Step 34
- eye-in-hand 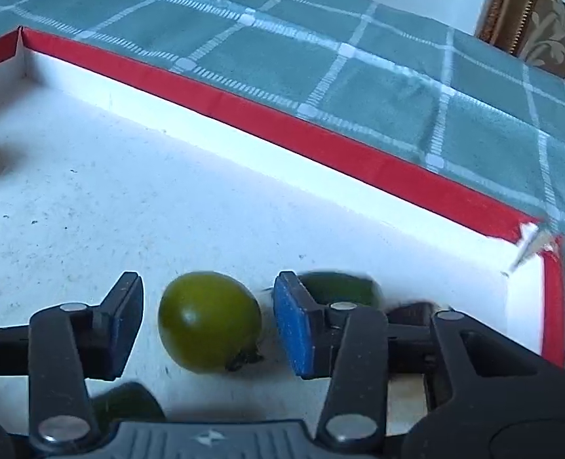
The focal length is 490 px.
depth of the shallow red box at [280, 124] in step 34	235 millimeters
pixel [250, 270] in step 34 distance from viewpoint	206 millimeters
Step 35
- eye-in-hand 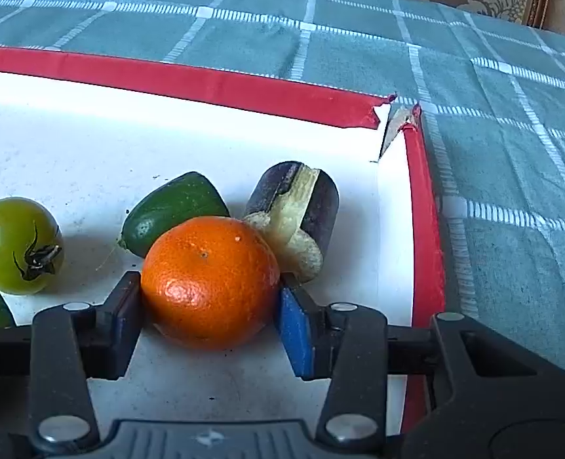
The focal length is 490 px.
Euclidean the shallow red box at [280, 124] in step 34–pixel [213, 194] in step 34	47 millimeters
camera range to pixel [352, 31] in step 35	396 millimeters
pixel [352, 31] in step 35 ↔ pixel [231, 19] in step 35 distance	105 millimeters
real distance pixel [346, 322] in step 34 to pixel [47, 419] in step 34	59 millimeters
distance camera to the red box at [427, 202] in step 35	182 millimeters
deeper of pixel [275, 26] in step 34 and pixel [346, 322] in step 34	pixel [275, 26] in step 34
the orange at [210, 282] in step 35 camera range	132 millimeters
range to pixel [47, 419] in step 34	58 millimeters
